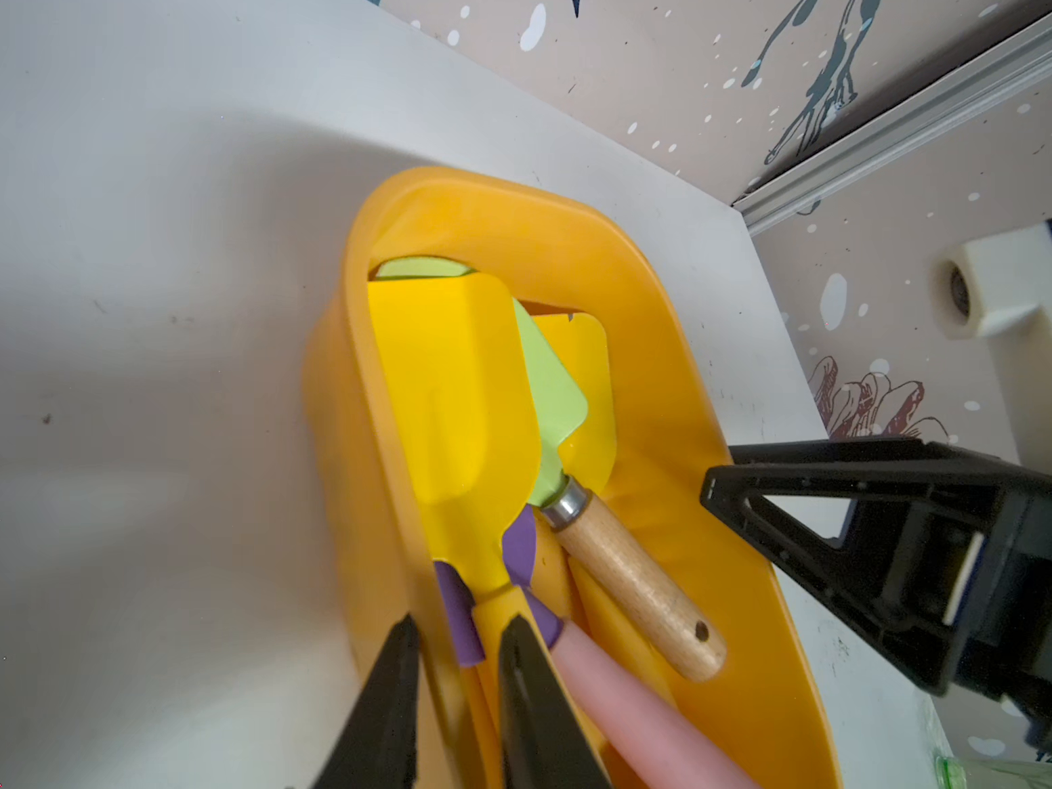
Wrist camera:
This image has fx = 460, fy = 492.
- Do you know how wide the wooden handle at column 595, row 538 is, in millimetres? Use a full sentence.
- The physical width of the wooden handle at column 595, row 538 comes out to 20 millimetres.
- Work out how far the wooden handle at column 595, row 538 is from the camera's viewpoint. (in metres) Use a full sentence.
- In camera coordinates, the wooden handle at column 595, row 538 has a depth of 0.165 metres.
